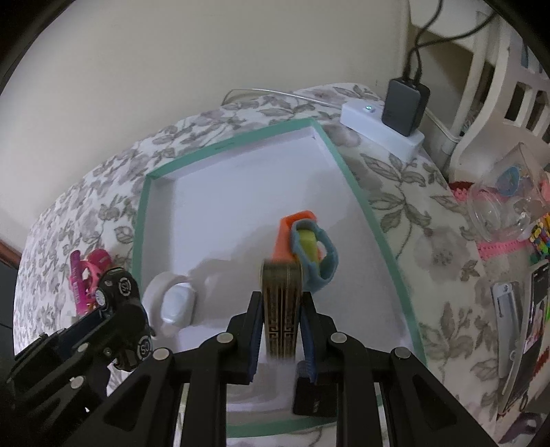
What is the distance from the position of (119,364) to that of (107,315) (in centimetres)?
3.9

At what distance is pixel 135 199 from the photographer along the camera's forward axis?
261 mm

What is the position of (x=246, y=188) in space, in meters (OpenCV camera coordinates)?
(-0.036, -0.060, 0.228)

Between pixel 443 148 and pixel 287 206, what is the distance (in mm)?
302

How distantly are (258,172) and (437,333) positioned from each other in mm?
251

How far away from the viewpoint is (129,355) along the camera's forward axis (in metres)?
0.095

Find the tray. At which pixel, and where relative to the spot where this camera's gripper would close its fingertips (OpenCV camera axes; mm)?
(240, 141), offset (-48, -161, 108)

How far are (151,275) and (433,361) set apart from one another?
0.292 metres

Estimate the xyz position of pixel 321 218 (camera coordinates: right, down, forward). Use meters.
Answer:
(0.040, -0.023, 0.199)

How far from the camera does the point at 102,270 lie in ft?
0.651

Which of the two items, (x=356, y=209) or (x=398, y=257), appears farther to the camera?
(x=356, y=209)

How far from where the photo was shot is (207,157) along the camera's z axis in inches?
9.63

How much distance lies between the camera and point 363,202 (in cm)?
17.3

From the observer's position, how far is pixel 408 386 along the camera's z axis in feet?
0.156

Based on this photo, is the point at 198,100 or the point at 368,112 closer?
the point at 368,112

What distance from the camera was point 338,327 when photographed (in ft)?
0.511

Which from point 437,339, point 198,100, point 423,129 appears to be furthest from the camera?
point 198,100

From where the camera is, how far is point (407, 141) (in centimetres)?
19.8
